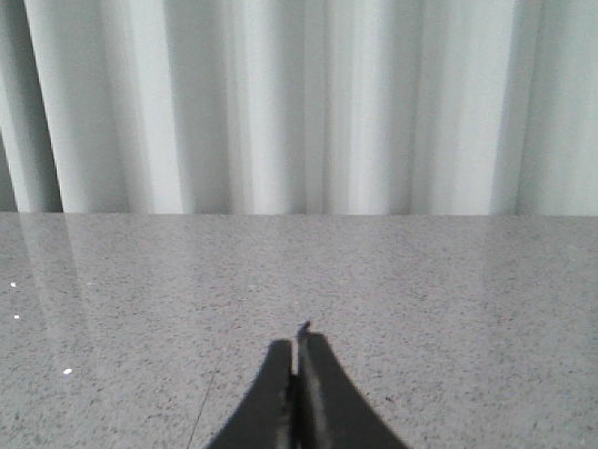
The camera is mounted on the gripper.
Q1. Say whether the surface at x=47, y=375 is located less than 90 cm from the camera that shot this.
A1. Yes.

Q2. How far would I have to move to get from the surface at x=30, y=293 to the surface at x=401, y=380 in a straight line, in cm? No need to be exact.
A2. 35 cm.

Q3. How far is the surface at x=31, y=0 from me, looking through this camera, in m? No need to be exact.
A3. 0.63 m.

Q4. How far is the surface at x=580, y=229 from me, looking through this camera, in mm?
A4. 645 mm.

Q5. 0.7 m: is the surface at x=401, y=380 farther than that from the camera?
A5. No.

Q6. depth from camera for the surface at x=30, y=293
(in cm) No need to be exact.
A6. 51 cm.

